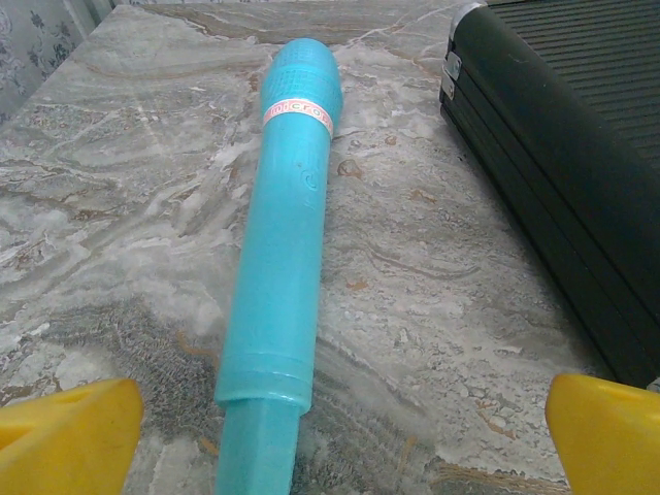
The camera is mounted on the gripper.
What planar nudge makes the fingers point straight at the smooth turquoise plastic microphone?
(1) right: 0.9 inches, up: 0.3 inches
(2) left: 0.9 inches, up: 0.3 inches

(2)

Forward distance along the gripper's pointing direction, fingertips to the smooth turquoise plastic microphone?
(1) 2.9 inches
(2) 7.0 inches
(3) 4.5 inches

(1)

